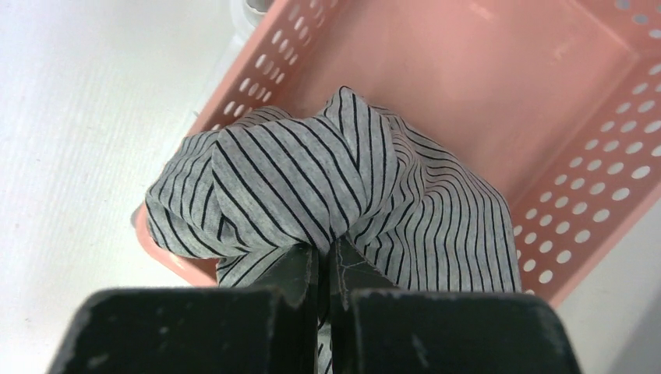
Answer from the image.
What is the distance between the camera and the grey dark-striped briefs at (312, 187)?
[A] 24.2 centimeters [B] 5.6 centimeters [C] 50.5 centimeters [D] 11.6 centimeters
D
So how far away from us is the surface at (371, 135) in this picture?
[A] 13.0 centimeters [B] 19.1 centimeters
A
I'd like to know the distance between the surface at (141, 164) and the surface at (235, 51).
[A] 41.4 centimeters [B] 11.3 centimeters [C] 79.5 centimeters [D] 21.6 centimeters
B
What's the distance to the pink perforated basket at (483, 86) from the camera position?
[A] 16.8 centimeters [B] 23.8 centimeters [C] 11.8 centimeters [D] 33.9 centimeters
B
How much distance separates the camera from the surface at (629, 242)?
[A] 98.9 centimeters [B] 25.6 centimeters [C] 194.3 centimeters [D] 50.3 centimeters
B
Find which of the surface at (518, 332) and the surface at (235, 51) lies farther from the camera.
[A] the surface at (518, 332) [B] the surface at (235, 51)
B
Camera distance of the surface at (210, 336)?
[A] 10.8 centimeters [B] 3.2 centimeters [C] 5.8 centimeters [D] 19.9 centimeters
B
